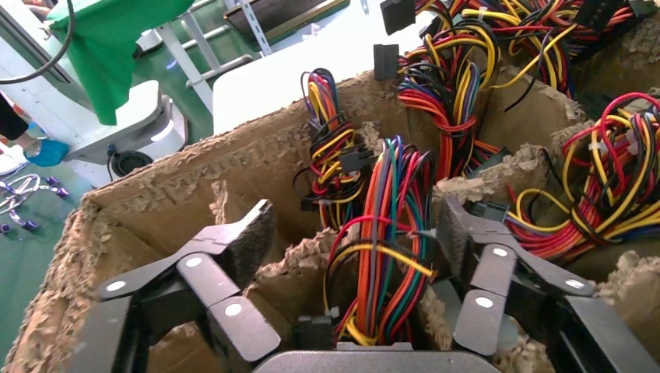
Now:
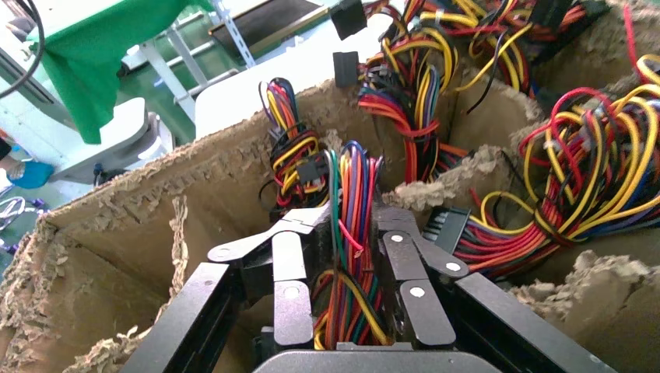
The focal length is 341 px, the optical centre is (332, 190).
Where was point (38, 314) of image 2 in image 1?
[87, 287]
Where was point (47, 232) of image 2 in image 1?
[91, 211]
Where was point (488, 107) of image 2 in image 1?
[524, 105]
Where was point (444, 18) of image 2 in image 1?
[487, 15]
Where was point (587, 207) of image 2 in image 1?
[627, 209]
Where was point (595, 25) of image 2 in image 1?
[639, 26]
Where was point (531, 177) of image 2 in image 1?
[568, 176]
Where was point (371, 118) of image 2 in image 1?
[405, 111]
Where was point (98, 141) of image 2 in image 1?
[114, 123]
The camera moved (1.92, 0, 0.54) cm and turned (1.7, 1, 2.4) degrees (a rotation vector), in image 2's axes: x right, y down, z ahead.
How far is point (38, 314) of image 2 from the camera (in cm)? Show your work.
In image 1: (87, 287)
Lens distortion: small
Without the rotation = (87, 287) rotated by (-1.7, -1, -2.4) degrees = (80, 310)
Disparity in x = 80 - 38 = 42 px
Pixels from centre = 80 - 332 = -252 px
Depth = (focal length × move right - pixels from centre × move ahead) / disparity = (341 × 1.92 - (-252) × 0.54) / 42 = (654.72 - (-136.08)) / 42 = 790.8 / 42 = 18.8 cm
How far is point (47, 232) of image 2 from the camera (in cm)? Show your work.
In image 1: (91, 211)
Lens distortion: small
Without the rotation = (91, 211) rotated by (-1.7, -1, -2.4) degrees = (83, 232)
Disparity in x = 83 - 47 = 36 px
Pixels from centre = 83 - 332 = -249 px
Depth = (focal length × move right - pixels from centre × move ahead) / disparity = (341 × 1.92 - (-249) × 0.54) / 36 = (654.72 - (-134.46)) / 36 = 789.18 / 36 = 21.9 cm
